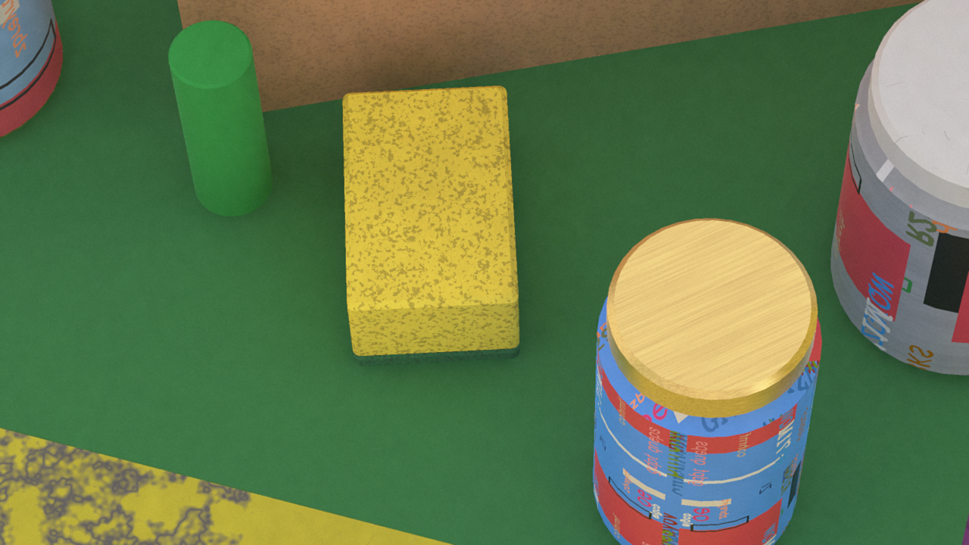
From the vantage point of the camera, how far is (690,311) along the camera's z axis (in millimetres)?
813

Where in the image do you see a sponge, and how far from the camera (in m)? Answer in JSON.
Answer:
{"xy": [430, 226], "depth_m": 0.926}

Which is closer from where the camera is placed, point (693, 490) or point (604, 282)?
point (693, 490)

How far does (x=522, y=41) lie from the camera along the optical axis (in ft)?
3.256

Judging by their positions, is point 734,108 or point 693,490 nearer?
point 693,490

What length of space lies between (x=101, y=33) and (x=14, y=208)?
79 millimetres

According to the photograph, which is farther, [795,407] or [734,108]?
[734,108]

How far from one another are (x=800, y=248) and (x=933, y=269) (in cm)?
9.1

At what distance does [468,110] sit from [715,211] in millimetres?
96

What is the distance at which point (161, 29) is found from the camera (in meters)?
1.019

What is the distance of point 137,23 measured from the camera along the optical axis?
3.349ft

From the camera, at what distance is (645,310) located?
0.813 metres

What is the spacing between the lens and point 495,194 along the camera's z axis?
932 mm

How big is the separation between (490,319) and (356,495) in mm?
73

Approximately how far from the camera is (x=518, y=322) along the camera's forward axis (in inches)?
36.55

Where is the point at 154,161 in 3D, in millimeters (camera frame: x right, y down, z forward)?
(-117, -39, 990)

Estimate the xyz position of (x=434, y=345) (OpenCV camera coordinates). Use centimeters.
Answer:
(-1.7, 2.4, 93.4)

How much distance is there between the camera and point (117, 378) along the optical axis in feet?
3.100
